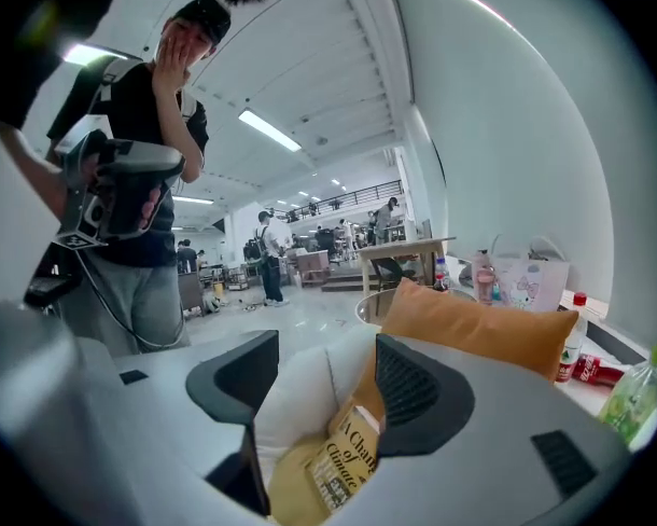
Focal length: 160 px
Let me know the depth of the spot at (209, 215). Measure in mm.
4567 millimeters.
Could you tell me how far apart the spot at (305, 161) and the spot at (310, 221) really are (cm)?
Somewhere around 189.9 centimeters.
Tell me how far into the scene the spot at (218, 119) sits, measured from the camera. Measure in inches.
61.6 inches.
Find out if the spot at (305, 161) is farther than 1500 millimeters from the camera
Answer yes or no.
yes
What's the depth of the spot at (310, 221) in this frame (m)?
It's 4.745 meters away.
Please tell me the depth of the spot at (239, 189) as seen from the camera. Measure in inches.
Roughly 155.7 inches.
